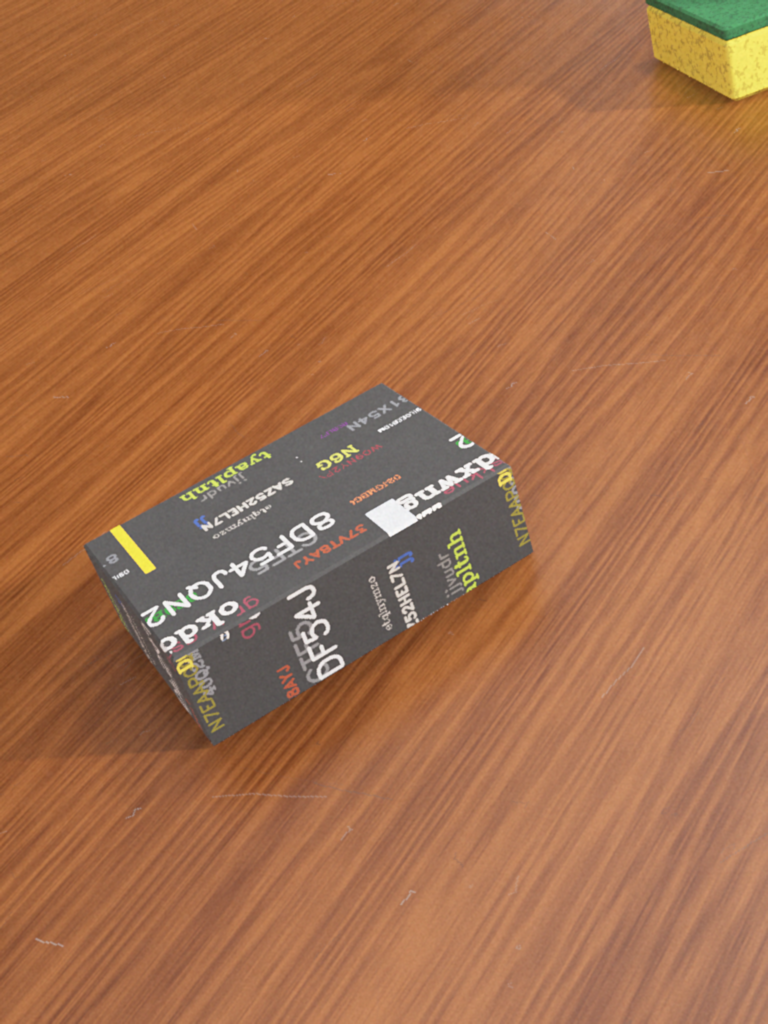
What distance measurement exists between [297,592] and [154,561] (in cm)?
5.0

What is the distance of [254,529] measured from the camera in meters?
0.376

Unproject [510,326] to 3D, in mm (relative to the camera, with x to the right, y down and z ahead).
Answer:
(46, -67, 496)

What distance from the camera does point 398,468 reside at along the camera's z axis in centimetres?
38.1

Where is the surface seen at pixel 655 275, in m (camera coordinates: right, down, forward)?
(0.098, -0.086, 0.497)

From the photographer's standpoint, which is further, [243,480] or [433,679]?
[243,480]

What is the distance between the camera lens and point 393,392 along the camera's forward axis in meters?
0.416

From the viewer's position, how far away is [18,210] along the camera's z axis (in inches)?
29.71

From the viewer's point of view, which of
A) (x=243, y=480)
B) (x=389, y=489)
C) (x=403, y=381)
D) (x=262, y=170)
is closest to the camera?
(x=389, y=489)

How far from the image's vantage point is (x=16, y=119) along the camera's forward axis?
0.908 meters

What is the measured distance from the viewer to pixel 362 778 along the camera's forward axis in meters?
0.333

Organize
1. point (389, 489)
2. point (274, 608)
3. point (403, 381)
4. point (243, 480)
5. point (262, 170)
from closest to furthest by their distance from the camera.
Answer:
point (274, 608)
point (389, 489)
point (243, 480)
point (403, 381)
point (262, 170)

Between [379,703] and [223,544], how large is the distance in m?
0.063

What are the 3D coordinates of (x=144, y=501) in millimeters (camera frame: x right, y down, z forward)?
(-81, -4, 467)

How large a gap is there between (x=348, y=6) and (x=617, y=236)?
45.7 cm

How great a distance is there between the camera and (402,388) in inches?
18.94

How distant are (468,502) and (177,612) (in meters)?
0.082

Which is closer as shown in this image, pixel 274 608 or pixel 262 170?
pixel 274 608

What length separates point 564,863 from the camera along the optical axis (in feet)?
0.972

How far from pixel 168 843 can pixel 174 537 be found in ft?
0.293

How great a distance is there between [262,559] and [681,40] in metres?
0.391

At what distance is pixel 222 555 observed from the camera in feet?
1.215
